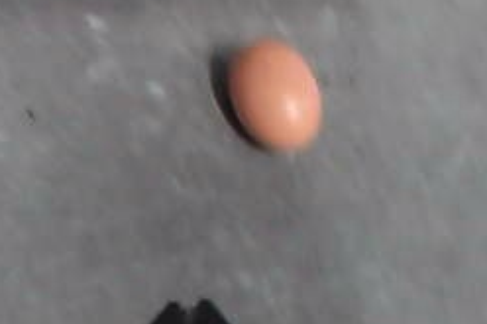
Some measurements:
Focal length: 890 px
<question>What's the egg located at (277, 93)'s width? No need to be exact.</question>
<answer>4 cm.</answer>
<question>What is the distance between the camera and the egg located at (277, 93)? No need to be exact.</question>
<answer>44 cm.</answer>
